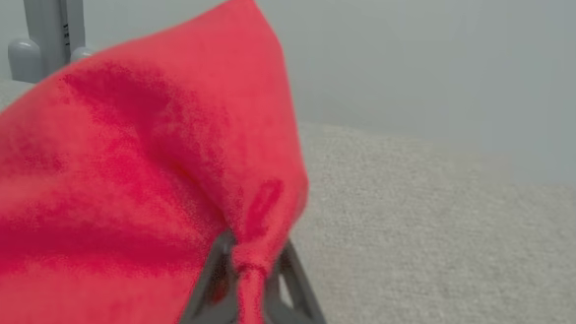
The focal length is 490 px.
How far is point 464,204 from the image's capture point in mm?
279

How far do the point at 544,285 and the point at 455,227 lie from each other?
5.0cm

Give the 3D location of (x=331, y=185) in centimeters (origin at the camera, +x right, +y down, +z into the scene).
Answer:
(2.3, 1.3, 26.3)

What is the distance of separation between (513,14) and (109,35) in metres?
0.44

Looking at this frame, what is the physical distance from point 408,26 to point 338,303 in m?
0.42

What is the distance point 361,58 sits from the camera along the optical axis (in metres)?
0.57

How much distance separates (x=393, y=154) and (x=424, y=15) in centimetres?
28.2

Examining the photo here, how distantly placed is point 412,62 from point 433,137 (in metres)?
0.11

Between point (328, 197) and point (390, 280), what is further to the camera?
point (328, 197)

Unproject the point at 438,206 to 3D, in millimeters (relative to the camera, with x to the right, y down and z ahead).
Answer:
(83, 25, 271)

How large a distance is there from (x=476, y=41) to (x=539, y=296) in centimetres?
38.9

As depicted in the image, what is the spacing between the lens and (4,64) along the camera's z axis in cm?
55.8

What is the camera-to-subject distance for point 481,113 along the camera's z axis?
613 mm

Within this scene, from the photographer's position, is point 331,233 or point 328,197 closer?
point 331,233

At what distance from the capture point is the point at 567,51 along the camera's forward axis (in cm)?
56.1

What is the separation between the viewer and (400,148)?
1.056 ft

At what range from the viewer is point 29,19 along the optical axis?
1.740 feet

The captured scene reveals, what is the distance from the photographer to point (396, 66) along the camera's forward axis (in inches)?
22.61

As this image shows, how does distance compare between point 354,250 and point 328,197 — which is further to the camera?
point 328,197

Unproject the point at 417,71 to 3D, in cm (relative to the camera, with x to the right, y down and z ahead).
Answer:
(14.8, -10.3, 57.8)

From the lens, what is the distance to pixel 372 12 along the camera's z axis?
0.54m
